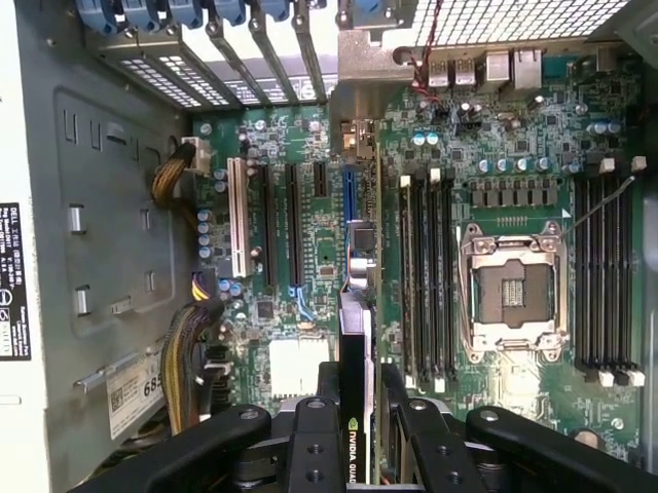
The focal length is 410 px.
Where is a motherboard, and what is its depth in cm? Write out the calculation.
Pixel: (510, 303)
Opposite edges: (198, 253), (635, 257)
Apparent size = √((635 − 198)² + (257 − 253)²) = 437 px
Physical size ≈ 31.3 cm
Depth = focal length × physical size / apparent size = 410 × 31.3 / 437 = 29.4 cm
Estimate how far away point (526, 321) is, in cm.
29.3
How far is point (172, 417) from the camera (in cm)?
23.5
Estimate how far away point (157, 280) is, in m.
0.259
